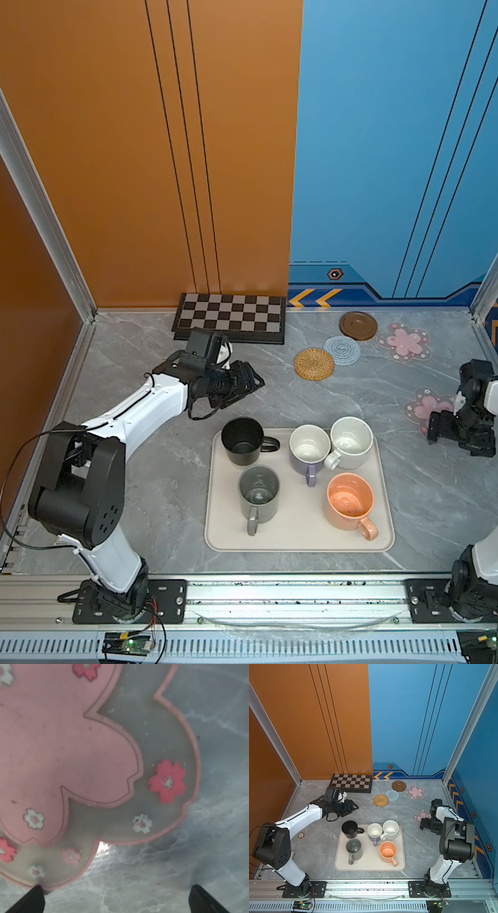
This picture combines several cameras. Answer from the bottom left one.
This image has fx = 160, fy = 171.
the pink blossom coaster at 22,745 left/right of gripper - left
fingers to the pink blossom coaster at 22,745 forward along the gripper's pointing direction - 1.0 centimeters
